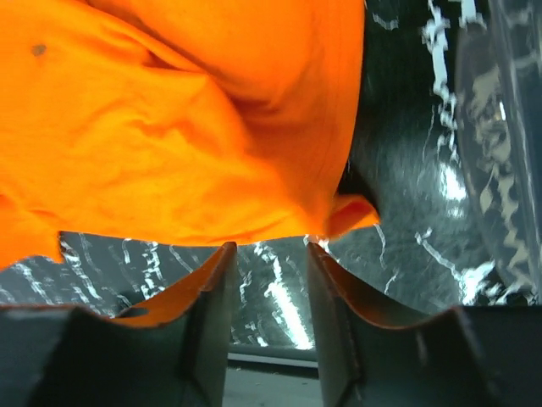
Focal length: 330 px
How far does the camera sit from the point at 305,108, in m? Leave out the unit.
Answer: 0.208
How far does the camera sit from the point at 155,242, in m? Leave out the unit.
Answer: 0.338
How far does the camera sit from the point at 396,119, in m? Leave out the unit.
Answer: 0.192
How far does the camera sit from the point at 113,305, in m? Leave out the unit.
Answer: 0.439
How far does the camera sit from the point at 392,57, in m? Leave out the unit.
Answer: 0.178
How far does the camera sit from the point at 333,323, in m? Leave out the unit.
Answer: 0.084
